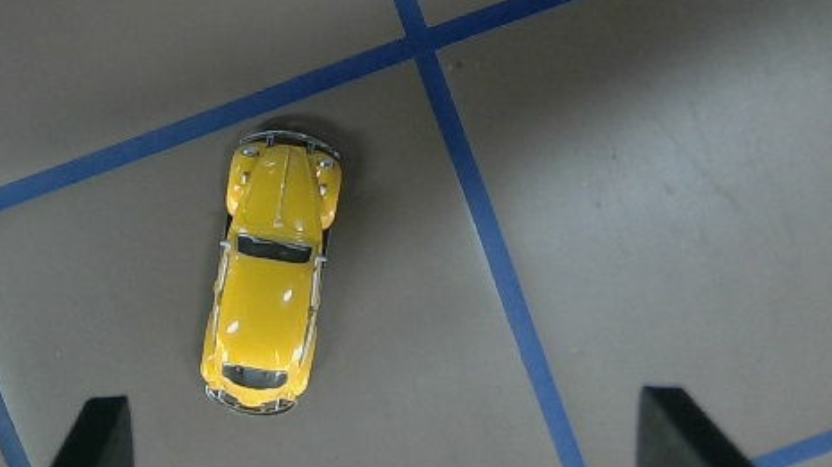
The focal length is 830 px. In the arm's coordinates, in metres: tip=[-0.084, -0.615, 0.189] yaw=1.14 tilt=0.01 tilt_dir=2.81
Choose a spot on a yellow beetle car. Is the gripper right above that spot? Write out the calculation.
Yellow beetle car: at (283, 186)
Spot straight below the gripper: (344, 211)
Gap right in the image ≈ -0.025 m
Gap up in the image ≈ 0.014 m
Image right, in the arm's axes = (cos(yaw), sin(yaw)) = (cos(1.14), sin(1.14)) = (0.418, 0.909)
Image up, in the arm's axes = (-sin(yaw), cos(yaw)) = (-0.909, 0.418)
Move = gap right * image right + gap up * image up = -0.025 * (0.418, 0.909) + 0.014 * (-0.909, 0.418) = (-0.023, -0.017) m
Goal = tip + move = (-0.084, -0.615) + (-0.023, -0.017) = (-0.107, -0.632) m
Distance to move = sqrt((-0.023)^2 + (-0.017)^2) = 0.029 m
Lined up (within 0.02 m)? 0.029 >= 0.02, so no
